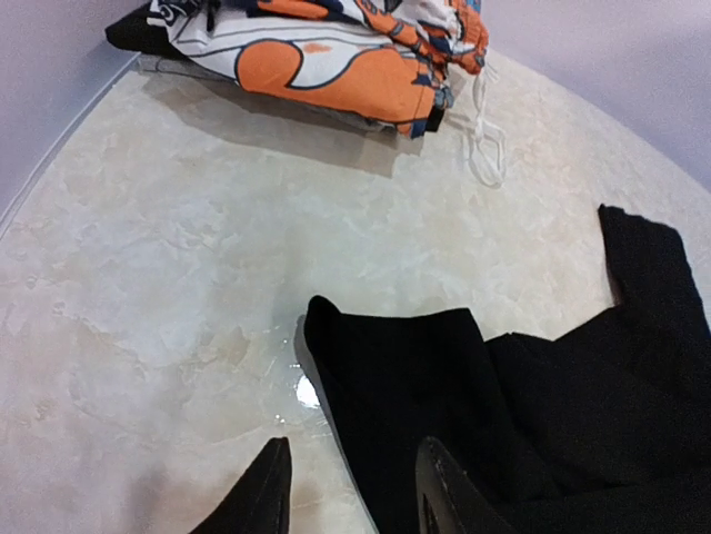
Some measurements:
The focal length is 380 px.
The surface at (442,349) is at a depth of 0.208 metres.
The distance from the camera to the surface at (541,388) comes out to 0.209 metres.
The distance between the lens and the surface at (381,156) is 0.281 metres.
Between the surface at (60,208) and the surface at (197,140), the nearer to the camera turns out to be the surface at (60,208).
